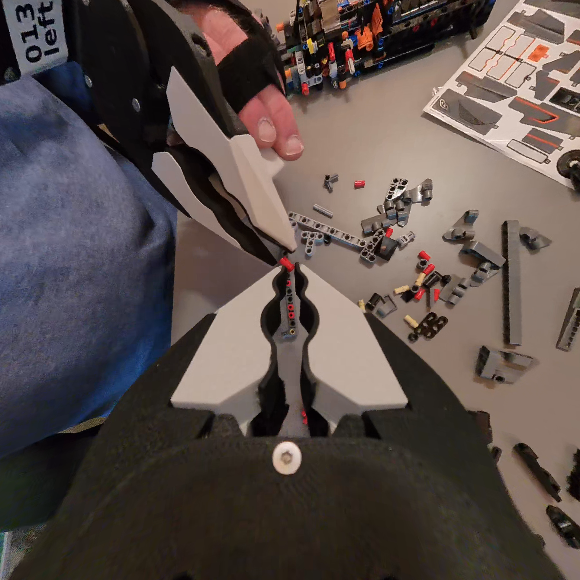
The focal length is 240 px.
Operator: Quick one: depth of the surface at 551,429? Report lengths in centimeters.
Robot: roughly 18.1 cm
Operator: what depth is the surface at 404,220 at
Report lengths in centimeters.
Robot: roughly 23.0 cm
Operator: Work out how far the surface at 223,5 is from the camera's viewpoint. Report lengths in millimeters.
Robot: roughly 136 mm
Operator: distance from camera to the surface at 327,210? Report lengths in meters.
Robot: roughly 0.248 m
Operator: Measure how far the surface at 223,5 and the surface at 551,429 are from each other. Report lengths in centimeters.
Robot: roughly 35.3 cm
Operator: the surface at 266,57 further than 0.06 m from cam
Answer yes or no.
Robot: yes
